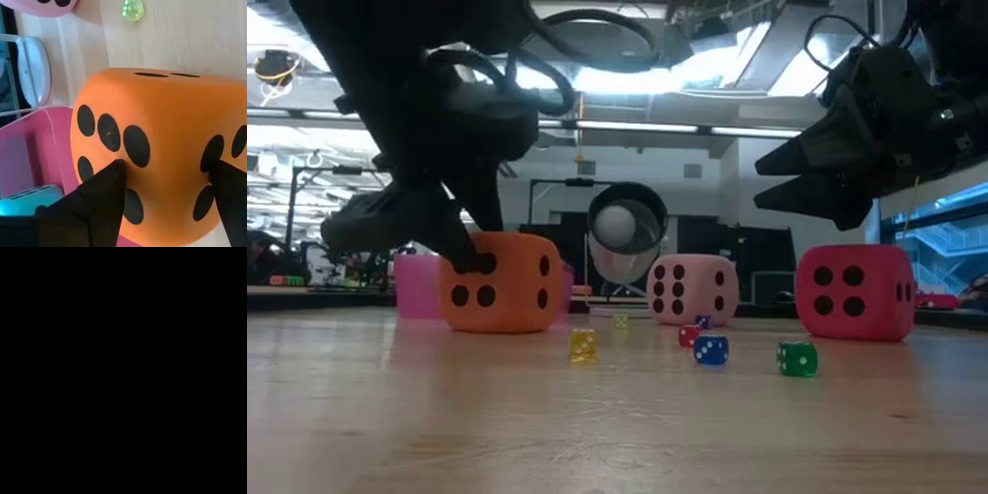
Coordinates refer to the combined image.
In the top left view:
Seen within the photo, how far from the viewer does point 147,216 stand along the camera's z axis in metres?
0.099

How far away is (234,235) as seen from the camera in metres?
0.082

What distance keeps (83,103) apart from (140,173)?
44mm

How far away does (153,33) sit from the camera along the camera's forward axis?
0.511 feet

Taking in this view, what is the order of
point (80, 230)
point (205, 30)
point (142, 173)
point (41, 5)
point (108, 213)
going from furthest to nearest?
point (41, 5) > point (205, 30) > point (142, 173) > point (108, 213) > point (80, 230)

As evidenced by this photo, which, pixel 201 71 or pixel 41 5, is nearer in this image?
pixel 201 71

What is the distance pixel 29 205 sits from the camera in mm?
279

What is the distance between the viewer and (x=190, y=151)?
0.298 feet

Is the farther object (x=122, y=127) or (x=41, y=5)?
(x=41, y=5)

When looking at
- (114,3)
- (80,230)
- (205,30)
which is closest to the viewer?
(80,230)

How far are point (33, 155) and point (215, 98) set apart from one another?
299 millimetres

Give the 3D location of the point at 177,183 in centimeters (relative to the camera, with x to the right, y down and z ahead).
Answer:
(2.1, 2.3, 9.2)

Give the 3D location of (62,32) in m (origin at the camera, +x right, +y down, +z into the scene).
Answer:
(-0.059, -0.089, 0.243)

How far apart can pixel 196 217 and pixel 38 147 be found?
27.5 centimetres

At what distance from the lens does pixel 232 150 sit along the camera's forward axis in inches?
4.19

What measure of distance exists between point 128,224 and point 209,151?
4.9 centimetres

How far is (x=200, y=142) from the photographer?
0.092m

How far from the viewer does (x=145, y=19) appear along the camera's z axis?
0.522 feet

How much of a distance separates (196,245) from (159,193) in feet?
0.315

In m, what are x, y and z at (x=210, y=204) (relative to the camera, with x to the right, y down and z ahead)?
(0.039, 0.036, 0.103)

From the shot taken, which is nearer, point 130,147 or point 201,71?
point 130,147

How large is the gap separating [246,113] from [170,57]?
6.2cm

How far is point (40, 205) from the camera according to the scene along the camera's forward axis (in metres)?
0.283
